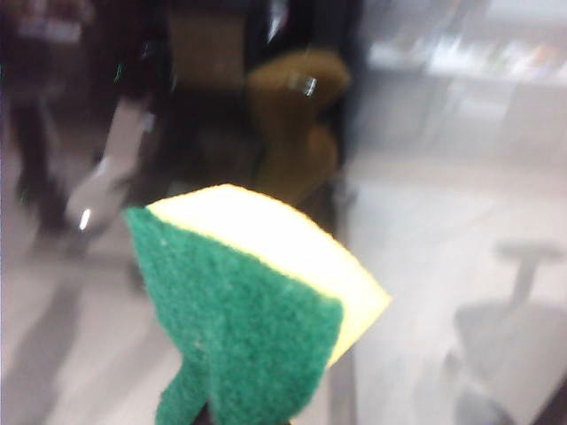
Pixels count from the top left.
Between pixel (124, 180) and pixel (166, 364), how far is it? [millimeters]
The distance from pixel (166, 364) to pixel (124, 180) is 659 millimeters.
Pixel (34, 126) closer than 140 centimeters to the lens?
Yes
